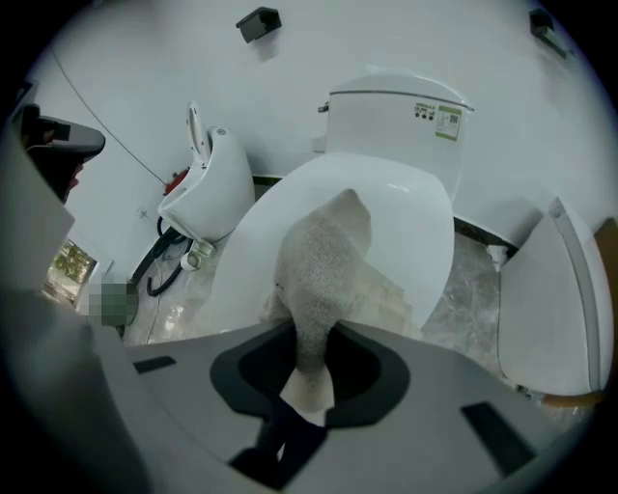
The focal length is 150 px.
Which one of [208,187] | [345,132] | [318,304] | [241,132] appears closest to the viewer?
[318,304]

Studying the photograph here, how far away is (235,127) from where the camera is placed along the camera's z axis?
0.841m

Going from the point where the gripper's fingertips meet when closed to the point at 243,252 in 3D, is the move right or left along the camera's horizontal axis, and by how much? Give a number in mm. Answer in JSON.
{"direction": "left", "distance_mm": 109}

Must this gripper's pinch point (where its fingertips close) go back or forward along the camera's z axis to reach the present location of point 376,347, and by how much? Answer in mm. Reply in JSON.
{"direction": "back", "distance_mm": 47}

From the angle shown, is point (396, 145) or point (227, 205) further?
point (227, 205)

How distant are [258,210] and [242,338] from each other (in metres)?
0.250

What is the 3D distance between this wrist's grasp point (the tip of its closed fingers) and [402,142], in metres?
0.427

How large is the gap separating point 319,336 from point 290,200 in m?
0.252

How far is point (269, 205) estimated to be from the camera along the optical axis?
0.916 feet

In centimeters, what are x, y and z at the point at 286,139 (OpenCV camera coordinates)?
(-15.9, -67.0, 77.2)

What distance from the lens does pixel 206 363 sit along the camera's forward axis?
43 millimetres

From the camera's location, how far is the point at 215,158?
2.044 feet

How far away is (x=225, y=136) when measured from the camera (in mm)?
621

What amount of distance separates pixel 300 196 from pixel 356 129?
26.2 cm

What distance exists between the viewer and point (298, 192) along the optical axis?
28.8cm

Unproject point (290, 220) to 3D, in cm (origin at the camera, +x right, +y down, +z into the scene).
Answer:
(-4.0, -5.0, 26.2)

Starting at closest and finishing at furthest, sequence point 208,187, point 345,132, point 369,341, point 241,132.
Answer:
point 369,341, point 345,132, point 208,187, point 241,132

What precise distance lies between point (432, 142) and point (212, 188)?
94.9cm

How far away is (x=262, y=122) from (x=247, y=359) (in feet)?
3.684

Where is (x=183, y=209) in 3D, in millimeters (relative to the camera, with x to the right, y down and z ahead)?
(-688, -203, 621)

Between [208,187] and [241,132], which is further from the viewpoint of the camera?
[241,132]

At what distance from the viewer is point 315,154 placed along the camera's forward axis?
2.545 feet

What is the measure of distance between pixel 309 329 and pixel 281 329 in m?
0.020

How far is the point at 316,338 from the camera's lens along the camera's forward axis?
0.292ft

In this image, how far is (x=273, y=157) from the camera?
3.087ft

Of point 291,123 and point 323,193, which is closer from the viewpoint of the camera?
point 323,193

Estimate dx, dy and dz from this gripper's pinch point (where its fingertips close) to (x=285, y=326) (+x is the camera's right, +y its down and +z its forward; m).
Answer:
(-0.010, -0.003, -0.021)
